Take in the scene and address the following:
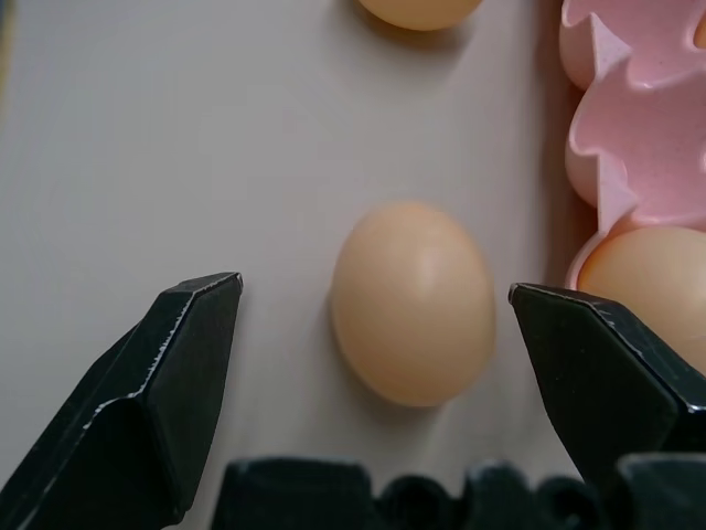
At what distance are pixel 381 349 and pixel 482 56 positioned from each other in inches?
4.64

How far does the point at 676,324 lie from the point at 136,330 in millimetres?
106

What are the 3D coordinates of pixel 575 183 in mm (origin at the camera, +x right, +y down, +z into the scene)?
(67, -23, 128)

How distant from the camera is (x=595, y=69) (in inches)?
4.73

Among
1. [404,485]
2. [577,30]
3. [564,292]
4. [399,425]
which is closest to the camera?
[404,485]

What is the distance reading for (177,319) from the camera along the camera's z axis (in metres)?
0.07

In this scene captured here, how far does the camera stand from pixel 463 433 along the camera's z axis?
0.11 m

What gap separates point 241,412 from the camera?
101 mm

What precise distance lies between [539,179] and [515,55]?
50 mm

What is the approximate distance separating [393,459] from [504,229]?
7.3cm

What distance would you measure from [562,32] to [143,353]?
151mm

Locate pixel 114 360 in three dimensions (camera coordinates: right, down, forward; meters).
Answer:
(-0.033, 0.014, 0.061)

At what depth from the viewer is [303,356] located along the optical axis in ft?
0.35

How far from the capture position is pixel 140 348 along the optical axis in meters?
0.06

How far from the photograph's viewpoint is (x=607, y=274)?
0.10 m

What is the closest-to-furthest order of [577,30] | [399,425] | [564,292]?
[564,292], [399,425], [577,30]

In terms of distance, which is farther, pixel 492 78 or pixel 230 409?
pixel 492 78

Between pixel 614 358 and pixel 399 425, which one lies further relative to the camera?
pixel 399 425

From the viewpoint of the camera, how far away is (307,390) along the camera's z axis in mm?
106

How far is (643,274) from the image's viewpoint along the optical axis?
100 millimetres

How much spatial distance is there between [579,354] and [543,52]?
0.13 metres

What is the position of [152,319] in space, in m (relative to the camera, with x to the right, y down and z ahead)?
(-0.030, 0.009, 0.068)

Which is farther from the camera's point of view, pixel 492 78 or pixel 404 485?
pixel 492 78
